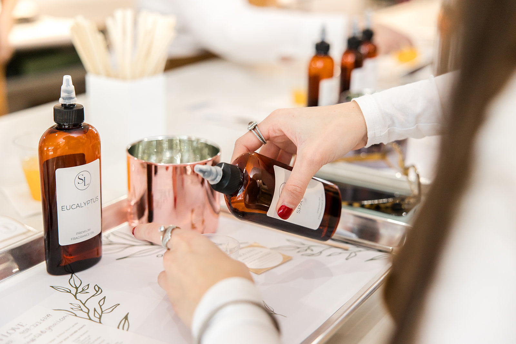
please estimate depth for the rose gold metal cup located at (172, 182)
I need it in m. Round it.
Around 0.70 m.
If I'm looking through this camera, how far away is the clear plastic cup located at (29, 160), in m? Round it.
Around 0.79 m.
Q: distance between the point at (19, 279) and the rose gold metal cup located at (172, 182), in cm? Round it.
Around 16 cm.
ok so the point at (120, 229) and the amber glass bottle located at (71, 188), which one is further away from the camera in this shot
The point at (120, 229).
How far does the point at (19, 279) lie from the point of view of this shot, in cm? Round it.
Around 66 cm.
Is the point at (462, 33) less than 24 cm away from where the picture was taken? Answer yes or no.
No.
